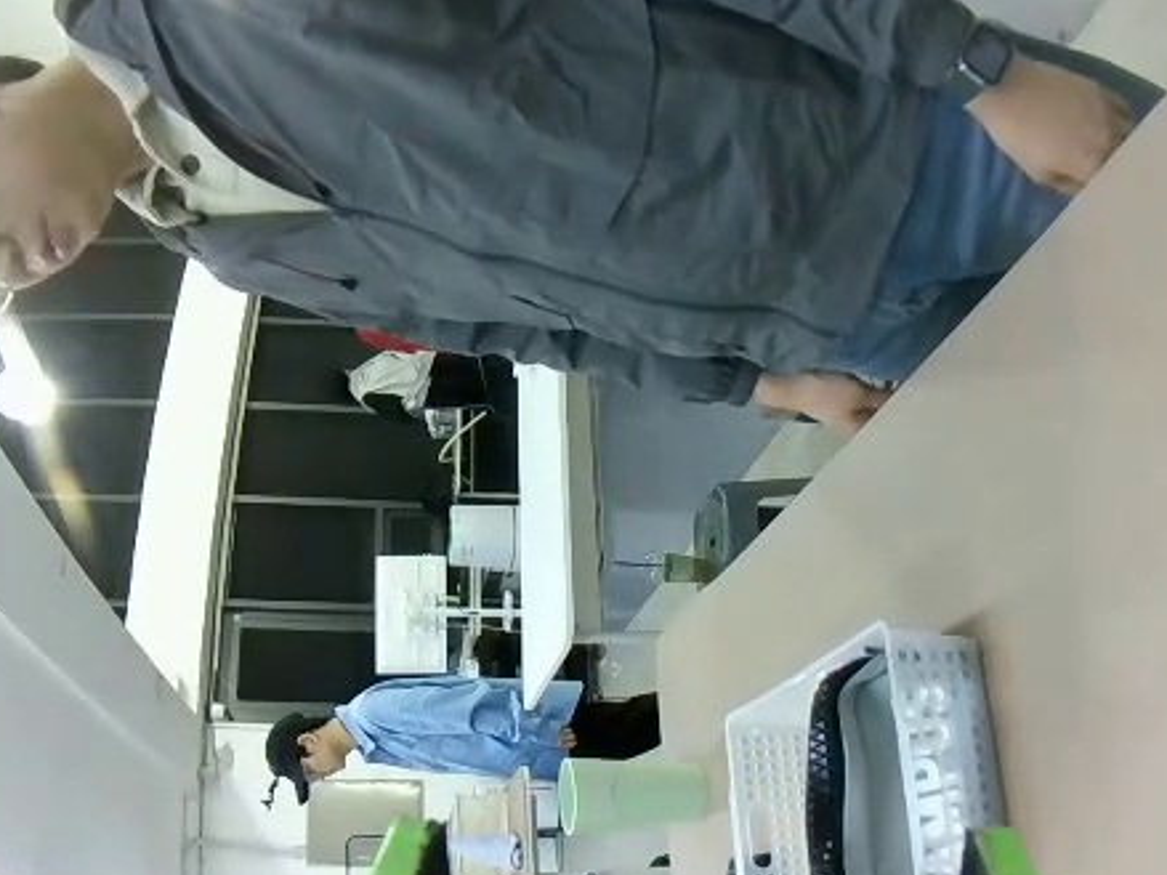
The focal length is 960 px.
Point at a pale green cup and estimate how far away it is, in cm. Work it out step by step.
Location: (610, 796)
Opposite edges: (634, 761), (634, 828)
Size in the image = 828 − 761 = 67 px
Physical size ≈ 7.5 cm
Depth = focal length × physical size / size in the image = 960 × 7.5 / 67 = 107.5 cm
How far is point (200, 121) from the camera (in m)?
0.551
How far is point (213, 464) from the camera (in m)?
5.101
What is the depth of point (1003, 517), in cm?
55.7
